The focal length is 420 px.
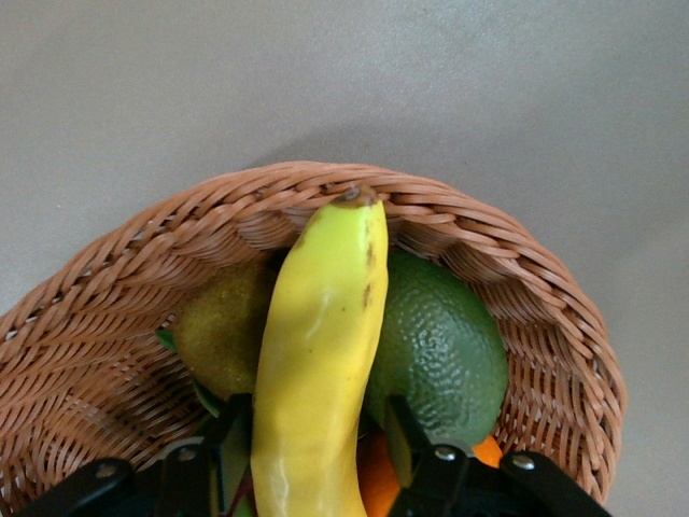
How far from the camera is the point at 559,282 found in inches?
5.78

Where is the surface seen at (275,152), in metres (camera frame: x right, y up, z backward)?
(-0.035, 0.052, -0.200)

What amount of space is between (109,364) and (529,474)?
7.78 inches

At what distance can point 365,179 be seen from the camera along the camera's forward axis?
0.134 metres

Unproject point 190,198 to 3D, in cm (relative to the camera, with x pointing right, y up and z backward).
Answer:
(-5.3, 2.1, -14.1)

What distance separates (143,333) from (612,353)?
8.09 inches

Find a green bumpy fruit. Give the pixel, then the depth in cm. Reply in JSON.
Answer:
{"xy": [448, 345], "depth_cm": 15.2}

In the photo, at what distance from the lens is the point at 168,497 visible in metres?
0.091

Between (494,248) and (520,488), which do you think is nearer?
(520,488)

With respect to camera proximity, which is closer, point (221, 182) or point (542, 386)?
point (221, 182)

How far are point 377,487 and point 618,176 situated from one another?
190 millimetres

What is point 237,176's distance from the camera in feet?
0.461

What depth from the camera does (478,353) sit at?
0.153 meters

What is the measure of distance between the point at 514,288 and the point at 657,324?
134mm

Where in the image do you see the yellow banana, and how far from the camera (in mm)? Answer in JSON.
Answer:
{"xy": [322, 312], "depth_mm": 132}

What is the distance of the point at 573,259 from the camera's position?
0.716ft

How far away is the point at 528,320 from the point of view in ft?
0.561

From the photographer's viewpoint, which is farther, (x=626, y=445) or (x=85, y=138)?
(x=626, y=445)

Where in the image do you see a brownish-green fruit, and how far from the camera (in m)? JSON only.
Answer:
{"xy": [221, 334], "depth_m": 0.165}

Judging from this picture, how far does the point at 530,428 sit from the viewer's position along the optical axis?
19.5 centimetres
